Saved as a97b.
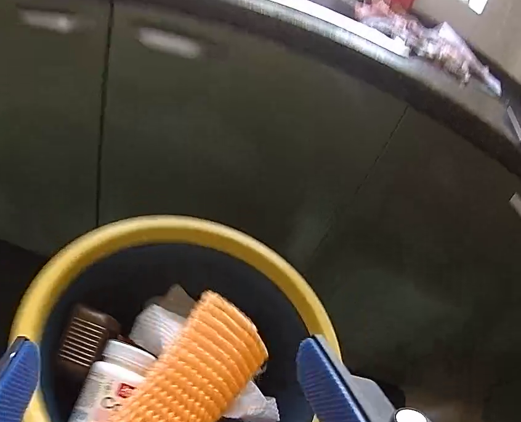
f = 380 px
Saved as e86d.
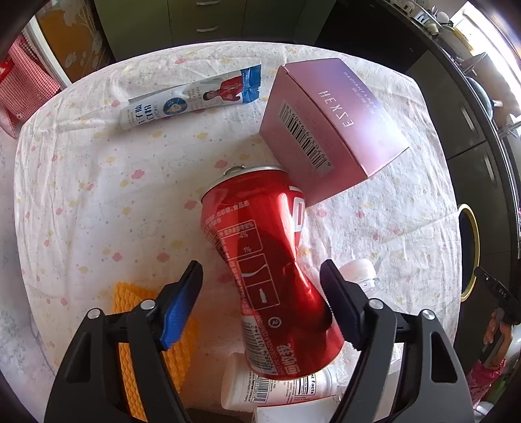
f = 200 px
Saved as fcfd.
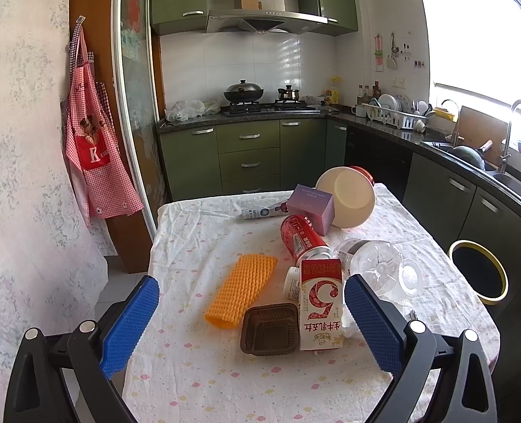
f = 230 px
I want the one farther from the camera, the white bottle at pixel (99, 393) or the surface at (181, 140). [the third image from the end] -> The surface at (181, 140) lies farther out.
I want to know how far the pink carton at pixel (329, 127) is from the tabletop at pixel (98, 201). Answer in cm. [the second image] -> About 17.7 cm apart.
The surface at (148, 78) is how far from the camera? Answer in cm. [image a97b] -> Maybe 48.9 cm.
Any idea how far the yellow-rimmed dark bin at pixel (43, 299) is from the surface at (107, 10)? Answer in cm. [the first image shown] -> Roughly 39.4 cm in a straight line.
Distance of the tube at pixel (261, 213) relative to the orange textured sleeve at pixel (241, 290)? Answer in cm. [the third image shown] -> Around 22.7 cm, point to point.
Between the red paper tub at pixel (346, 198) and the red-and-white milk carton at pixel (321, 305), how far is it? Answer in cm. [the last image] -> Roughly 25.9 cm.
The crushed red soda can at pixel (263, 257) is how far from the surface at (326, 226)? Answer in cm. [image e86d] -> Straight line: 9.6 cm.
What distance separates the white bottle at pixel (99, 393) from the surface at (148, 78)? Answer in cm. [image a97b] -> I'd say 41.5 cm.
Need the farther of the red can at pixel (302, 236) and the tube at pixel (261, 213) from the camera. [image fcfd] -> The tube, it's more distant.
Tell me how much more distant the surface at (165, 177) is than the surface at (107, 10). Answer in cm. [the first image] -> Approximately 18.4 cm.
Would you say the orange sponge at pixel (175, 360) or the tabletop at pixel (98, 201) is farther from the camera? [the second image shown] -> That's the tabletop.
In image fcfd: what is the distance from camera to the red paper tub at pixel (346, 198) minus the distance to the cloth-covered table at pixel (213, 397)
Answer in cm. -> About 24.7 cm further away.
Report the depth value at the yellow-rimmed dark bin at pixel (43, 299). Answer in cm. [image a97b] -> It's about 21.6 cm away.
